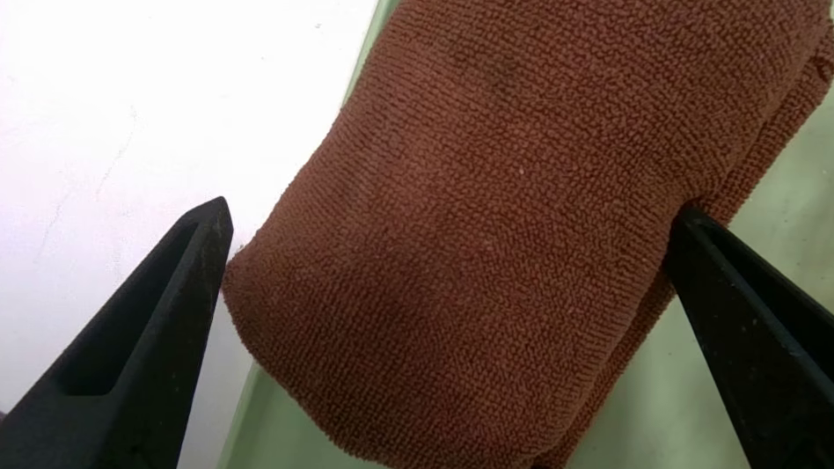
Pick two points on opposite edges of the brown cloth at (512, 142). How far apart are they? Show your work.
Physical size ≈ 6.7 cm
Edges: (375, 46), (664, 249)
Size in pixels = √((664 - 375)² + (249 - 46)²) = 353 px
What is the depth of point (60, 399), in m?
0.072
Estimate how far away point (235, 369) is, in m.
0.172
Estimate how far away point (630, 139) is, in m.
0.094
